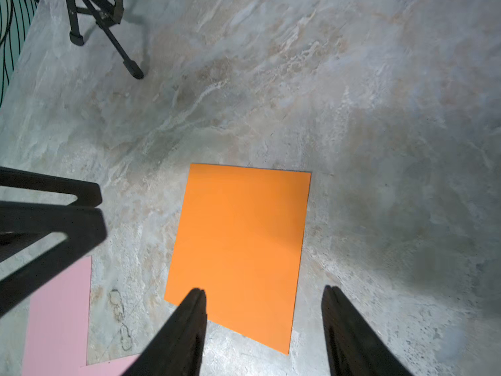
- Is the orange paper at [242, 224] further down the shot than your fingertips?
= no
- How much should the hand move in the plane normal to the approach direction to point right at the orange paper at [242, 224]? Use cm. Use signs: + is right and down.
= -1.6, 2.7
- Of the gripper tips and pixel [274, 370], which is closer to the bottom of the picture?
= pixel [274, 370]
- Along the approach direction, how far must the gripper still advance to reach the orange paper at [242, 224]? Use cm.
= 8.7
